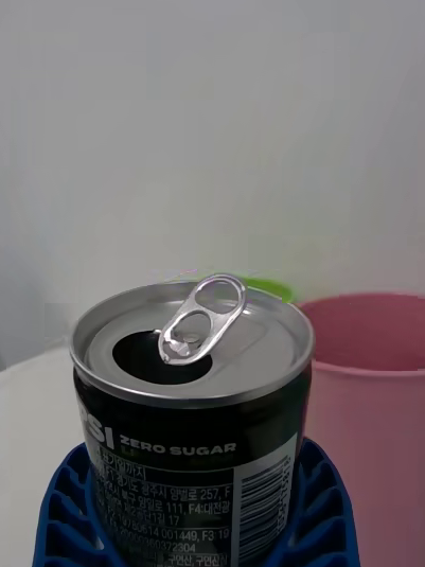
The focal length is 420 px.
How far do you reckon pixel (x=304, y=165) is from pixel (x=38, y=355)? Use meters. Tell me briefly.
Roughly 0.782 m in a straight line.

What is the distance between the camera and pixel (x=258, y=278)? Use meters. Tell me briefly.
Close to 0.513 m.

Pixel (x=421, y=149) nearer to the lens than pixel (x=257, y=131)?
yes

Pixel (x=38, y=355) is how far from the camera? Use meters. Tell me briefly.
I'd say 0.958 m.

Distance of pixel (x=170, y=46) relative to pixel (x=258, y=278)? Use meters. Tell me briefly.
I get 0.296 m.

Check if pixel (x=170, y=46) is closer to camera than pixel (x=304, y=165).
no

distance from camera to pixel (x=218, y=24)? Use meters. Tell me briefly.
Roughly 0.457 m from the viewpoint.

